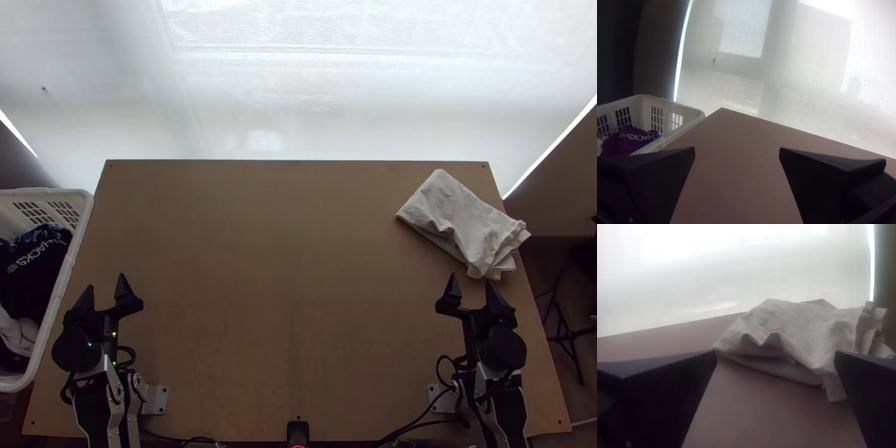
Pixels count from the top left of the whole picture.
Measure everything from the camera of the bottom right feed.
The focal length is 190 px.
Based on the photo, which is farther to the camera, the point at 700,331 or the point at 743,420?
the point at 700,331

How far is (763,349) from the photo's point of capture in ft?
1.022

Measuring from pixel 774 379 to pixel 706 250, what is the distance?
0.506 m

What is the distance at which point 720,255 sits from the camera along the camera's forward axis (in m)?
0.610

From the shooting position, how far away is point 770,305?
419mm

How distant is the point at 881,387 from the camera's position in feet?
0.190

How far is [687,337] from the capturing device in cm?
47.4

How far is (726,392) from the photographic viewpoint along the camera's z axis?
284 mm

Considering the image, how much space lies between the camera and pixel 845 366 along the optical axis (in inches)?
3.50

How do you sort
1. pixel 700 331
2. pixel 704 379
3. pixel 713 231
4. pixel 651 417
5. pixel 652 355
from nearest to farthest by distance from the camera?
pixel 651 417 < pixel 704 379 < pixel 652 355 < pixel 700 331 < pixel 713 231

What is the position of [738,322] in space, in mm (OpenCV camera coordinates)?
(-17, -29, 394)

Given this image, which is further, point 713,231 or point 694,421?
point 713,231

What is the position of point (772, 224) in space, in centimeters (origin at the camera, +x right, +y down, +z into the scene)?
(8.0, -38.0, 56.7)

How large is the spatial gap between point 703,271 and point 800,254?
35.4cm

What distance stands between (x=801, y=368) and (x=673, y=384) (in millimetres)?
230

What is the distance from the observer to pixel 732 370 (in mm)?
331

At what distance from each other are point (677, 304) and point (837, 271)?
0.627 m

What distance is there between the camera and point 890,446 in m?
0.049

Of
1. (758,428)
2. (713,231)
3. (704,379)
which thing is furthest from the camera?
(713,231)

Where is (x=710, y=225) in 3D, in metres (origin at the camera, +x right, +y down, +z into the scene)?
(-0.134, -0.366, 0.562)

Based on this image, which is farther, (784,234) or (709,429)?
(784,234)

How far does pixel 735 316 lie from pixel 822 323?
0.296 metres

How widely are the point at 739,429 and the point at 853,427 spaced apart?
138 millimetres
